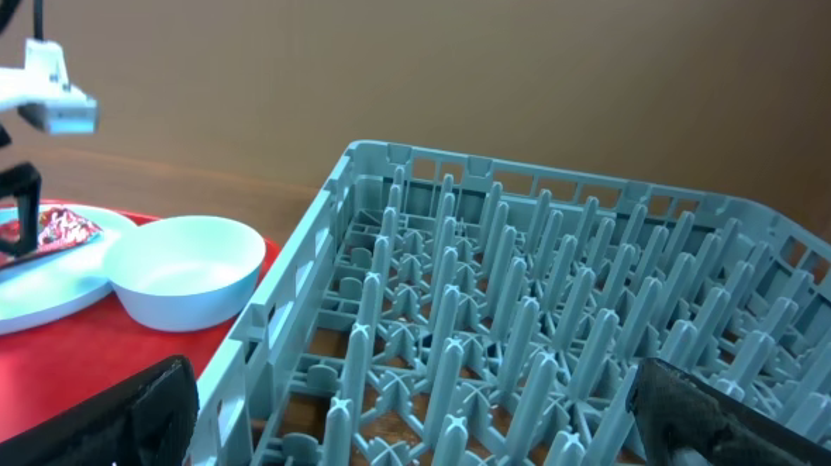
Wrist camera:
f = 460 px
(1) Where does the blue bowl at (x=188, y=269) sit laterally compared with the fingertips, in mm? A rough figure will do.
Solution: About 205 mm to the left, I think.
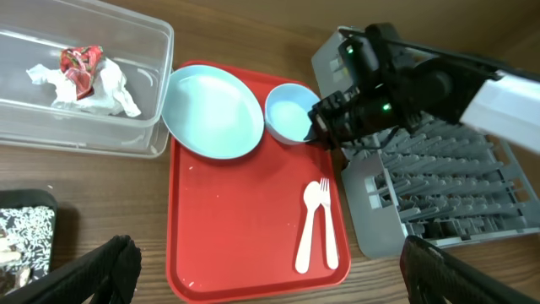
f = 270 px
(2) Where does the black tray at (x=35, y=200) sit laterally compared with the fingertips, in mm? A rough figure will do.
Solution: About 285 mm to the left, I think.
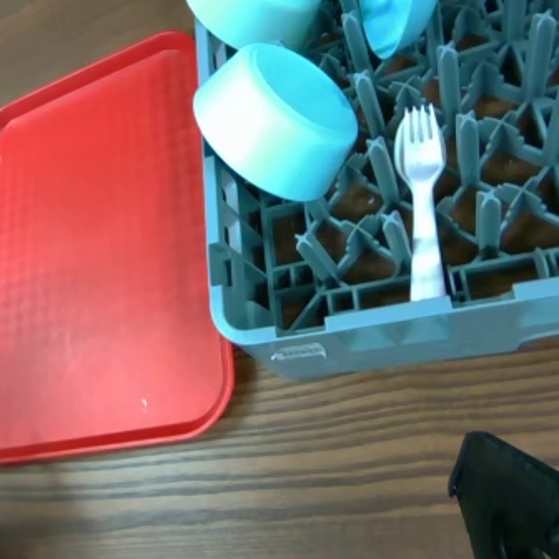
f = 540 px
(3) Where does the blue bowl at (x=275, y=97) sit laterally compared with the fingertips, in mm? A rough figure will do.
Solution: About 44 mm to the right, I think.
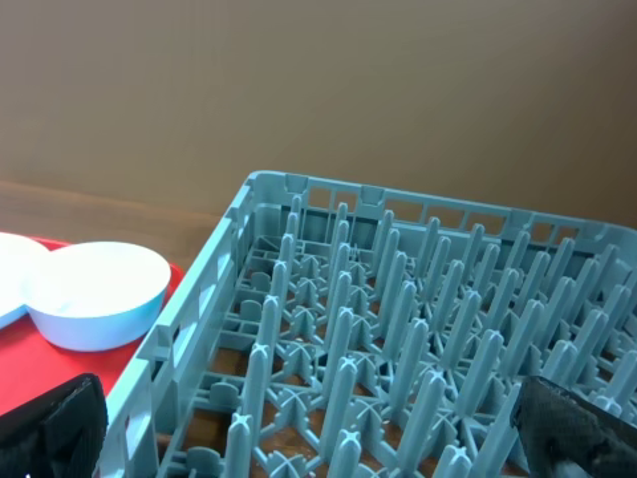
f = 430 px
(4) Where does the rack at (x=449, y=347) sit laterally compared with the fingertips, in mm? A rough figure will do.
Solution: About 118 mm to the right, I think.
